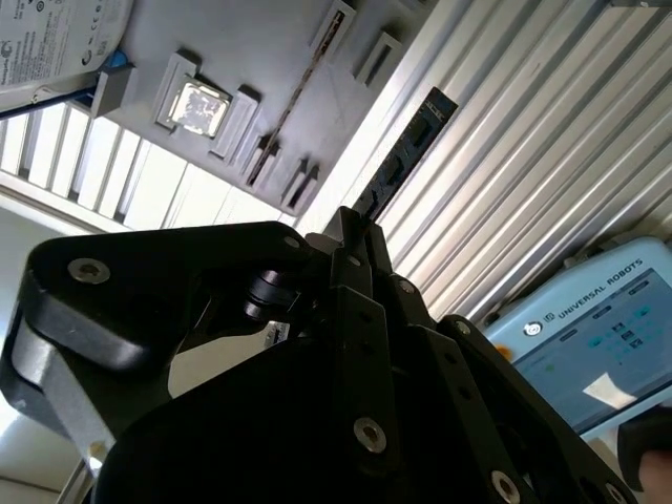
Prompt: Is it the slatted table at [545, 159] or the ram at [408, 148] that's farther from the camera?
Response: I think the slatted table.

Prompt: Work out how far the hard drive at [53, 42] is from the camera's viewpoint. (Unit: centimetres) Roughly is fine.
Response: That's 21cm.

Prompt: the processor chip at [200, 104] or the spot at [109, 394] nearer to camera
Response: That would be the spot at [109, 394].

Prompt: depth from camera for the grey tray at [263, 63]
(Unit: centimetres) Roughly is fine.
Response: Roughly 29cm from the viewpoint.

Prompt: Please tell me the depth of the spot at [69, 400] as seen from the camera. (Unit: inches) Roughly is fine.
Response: 3in from the camera.

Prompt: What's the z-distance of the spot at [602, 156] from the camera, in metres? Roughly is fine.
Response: About 0.33m.

